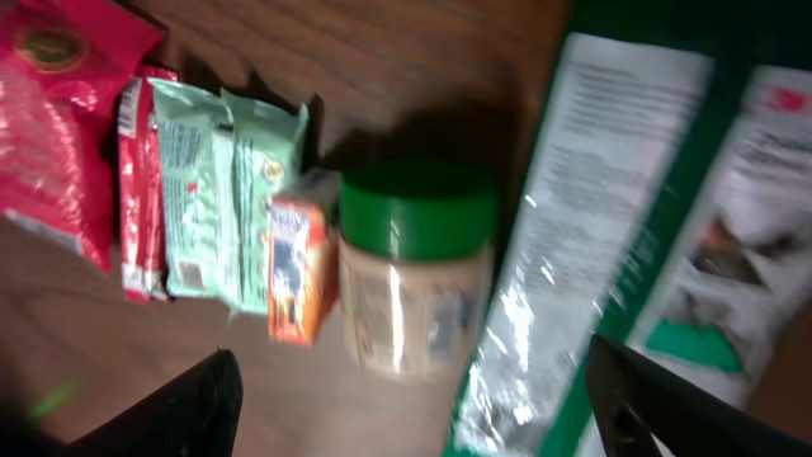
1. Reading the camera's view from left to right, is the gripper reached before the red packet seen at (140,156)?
no
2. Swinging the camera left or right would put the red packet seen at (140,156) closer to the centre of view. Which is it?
left
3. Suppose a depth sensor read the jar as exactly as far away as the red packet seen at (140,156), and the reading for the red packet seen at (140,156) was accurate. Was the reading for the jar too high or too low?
too high
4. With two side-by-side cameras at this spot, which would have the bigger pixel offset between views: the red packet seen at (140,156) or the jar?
the jar
